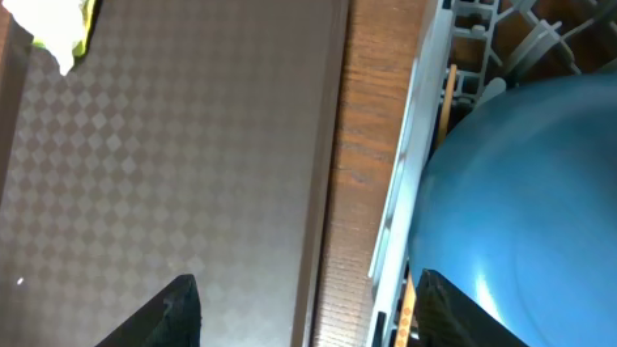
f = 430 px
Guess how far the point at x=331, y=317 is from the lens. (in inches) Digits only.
12.4
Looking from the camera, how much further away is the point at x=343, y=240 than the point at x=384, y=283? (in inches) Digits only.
3.9
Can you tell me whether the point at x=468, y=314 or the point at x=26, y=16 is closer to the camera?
point at x=468, y=314
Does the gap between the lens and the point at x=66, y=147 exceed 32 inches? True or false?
false
